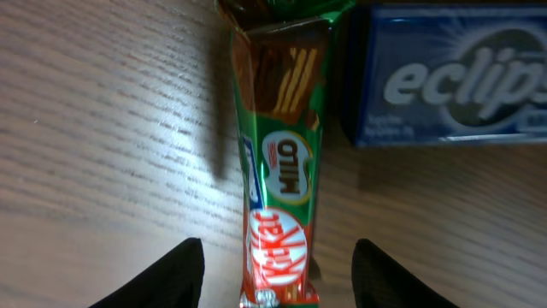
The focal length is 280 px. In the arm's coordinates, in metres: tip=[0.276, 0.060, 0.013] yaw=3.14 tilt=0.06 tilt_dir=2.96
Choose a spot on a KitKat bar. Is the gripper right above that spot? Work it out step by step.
KitKat bar: pixel (282, 51)
Spot straight below the gripper: (271, 240)
Offset right in the picture ≈ 0.003 m
Offset up in the picture ≈ 0.064 m
Picture right, in the arm's axes = (cos(yaw), sin(yaw)) = (cos(3.14), sin(3.14)) = (-1.000, 0.002)
Picture up, in the arm's axes = (-sin(yaw), cos(yaw)) = (-0.002, -1.000)
Move = offset right × picture right + offset up × picture up = 0.003 × (-1.000, 0.002) + 0.064 × (-0.002, -1.000) = (-0.003, -0.064) m
Goal = tip + move = (0.276, 0.060) + (-0.003, -0.064) = (0.273, -0.004) m
Distance to move = √((-0.003)² + (-0.064)²) = 0.064 m
Lined up (within 0.02 m)? 0.064 ≥ 0.02, so no
